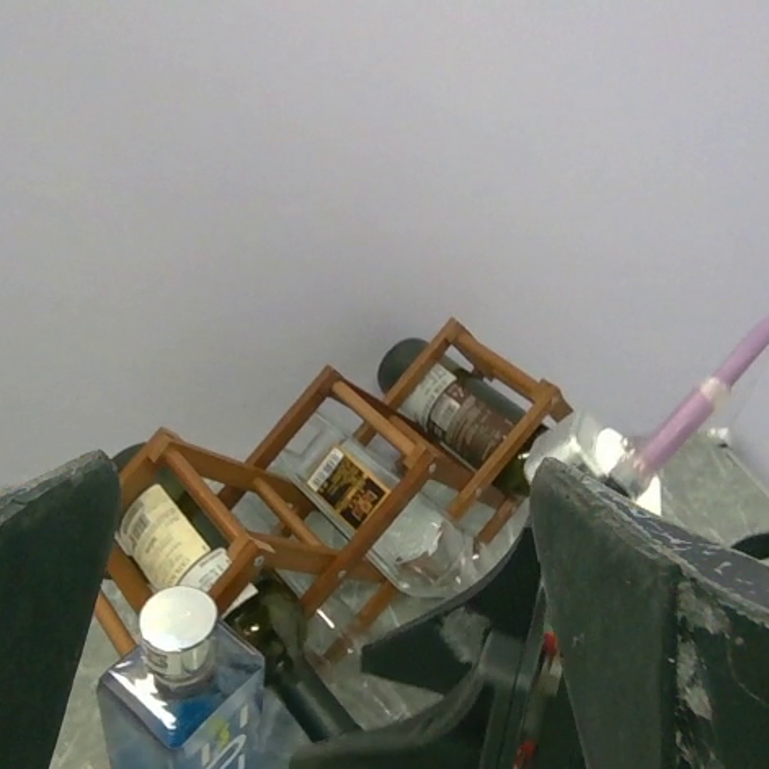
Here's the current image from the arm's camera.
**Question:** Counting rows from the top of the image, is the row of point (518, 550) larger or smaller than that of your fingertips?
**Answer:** The row number is larger for point (518, 550).

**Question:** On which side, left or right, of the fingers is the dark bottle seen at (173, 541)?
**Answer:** The dark bottle seen at (173, 541) lies to the gripper's left.

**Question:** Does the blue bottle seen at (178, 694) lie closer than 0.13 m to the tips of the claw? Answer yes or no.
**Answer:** No.

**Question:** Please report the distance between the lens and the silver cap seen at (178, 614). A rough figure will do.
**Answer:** Seen from the camera, the silver cap seen at (178, 614) lies at a depth of 0.31 m.

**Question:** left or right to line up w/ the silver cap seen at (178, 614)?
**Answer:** Relative to the end effector, the silver cap seen at (178, 614) falls on the left.

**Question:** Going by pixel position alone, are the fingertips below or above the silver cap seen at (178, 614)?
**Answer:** The fingertips appear above the silver cap seen at (178, 614) in the photo.

